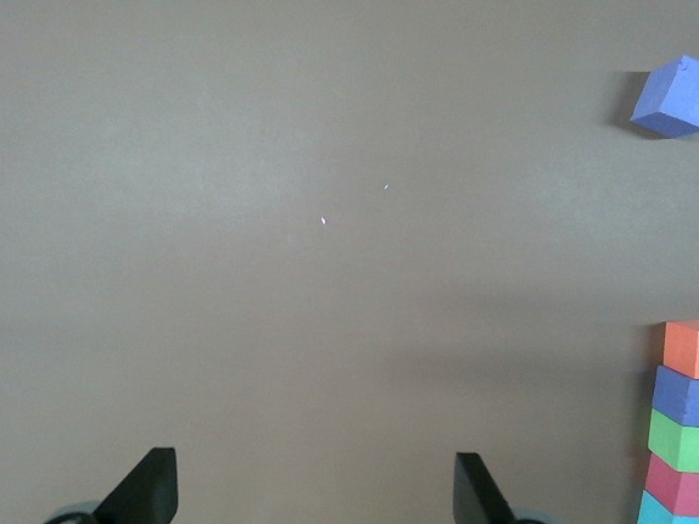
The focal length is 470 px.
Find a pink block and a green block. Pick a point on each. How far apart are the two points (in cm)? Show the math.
Pink block: pixel (687, 494), depth ≈ 57.5 cm
Green block: pixel (695, 450), depth ≈ 56.8 cm
Gap across the image ≈ 5.6 cm
Depth gap = 57.5 − 56.8 = 0.7 cm
Straight-line distance = √(gap across the image² + depth gap²) = √(5.6² + 0.7²) = 5.6 cm
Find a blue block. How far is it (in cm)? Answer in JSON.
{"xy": [681, 96], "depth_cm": 51.1}
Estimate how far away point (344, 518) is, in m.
0.665
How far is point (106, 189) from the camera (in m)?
0.604
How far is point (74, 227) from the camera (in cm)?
61.2
